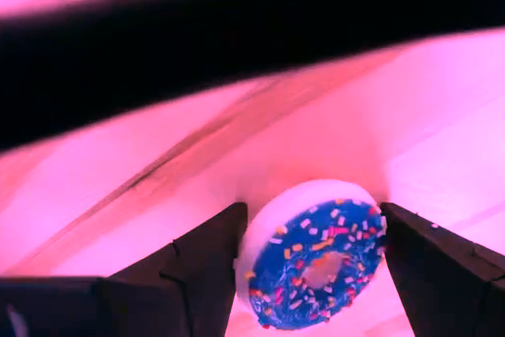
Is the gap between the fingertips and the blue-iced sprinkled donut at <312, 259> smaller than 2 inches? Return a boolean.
true
